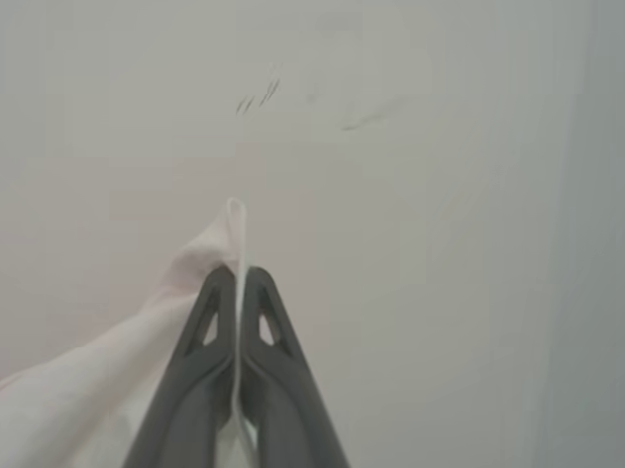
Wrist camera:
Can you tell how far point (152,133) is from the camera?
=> 424 mm
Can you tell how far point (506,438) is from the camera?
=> 413 mm
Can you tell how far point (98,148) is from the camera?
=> 422 mm
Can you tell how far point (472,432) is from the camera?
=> 410 mm
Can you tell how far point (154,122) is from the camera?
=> 424 mm
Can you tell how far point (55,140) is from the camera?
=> 421 mm
